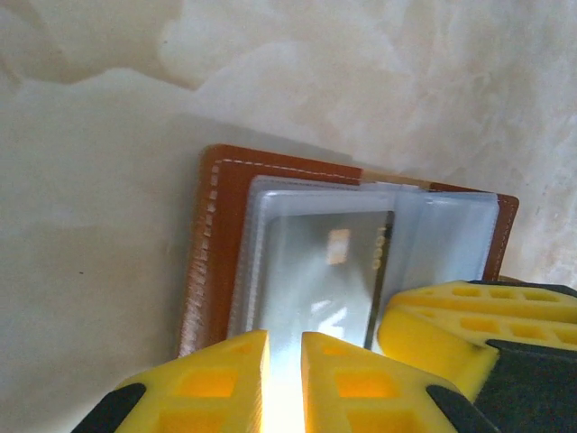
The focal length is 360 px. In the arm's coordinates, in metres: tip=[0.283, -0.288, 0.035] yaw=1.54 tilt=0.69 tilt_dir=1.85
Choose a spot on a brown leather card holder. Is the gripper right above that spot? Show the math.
Brown leather card holder: at (213, 253)
Spot straight below the gripper: (267, 334)
Gap right in the picture ≈ -0.015 m
Gap up in the picture ≈ 0.027 m
Picture right, in the arm's axes = (cos(yaw), sin(yaw)) = (cos(1.54), sin(1.54)) = (0.031, 1.000)
Picture up, in the arm's axes = (-sin(yaw), cos(yaw)) = (-1.000, 0.031)
Move = gap right × picture right + gap up × picture up = -0.015 × (0.031, 1.000) + 0.027 × (-1.000, 0.031) = (-0.027, -0.014) m
Goal = tip + move = (0.283, -0.288) + (-0.027, -0.014) = (0.256, -0.302) m
Distance to move = √((-0.027)² + (-0.014)²) = 0.030 m
Lined up (within 0.02 m)? 0.030 ≥ 0.02, so no
